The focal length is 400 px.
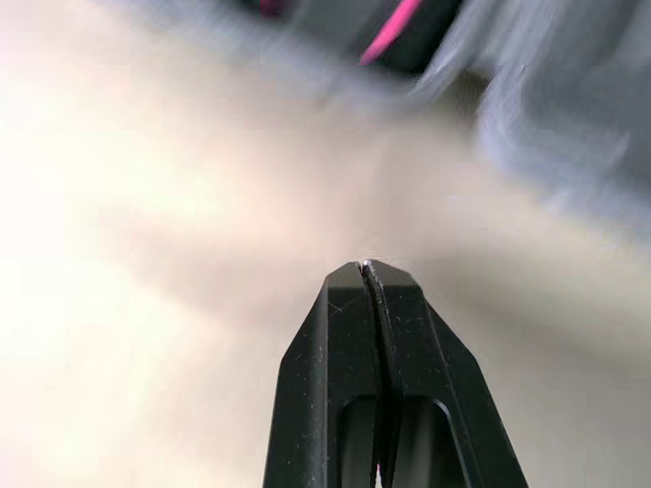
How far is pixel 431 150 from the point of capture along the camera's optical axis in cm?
10.6

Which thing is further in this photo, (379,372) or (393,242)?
(393,242)

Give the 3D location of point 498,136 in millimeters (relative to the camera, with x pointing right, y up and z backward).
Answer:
(46, 28, -106)

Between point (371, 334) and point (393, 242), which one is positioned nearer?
point (371, 334)

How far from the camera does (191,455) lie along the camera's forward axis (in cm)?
10.3

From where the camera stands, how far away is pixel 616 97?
105 mm

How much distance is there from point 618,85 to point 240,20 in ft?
0.340

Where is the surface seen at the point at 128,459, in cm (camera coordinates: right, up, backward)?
(-5.2, -5.6, -10.3)

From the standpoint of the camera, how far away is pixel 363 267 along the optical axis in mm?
95

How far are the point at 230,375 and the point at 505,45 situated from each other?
11.4 centimetres

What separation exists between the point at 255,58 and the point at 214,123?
0.070 feet

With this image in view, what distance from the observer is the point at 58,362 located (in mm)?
107

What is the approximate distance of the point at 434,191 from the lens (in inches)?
4.14

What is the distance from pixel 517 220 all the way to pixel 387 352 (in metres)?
0.062

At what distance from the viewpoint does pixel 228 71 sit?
112mm

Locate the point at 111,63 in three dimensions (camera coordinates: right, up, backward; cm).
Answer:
(-6.4, 5.4, -11.8)

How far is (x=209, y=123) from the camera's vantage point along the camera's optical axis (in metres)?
0.112

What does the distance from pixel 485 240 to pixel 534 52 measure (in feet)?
0.172

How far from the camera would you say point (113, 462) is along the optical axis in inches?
4.07

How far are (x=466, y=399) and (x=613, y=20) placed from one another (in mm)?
114

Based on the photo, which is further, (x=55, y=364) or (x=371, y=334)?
(x=55, y=364)
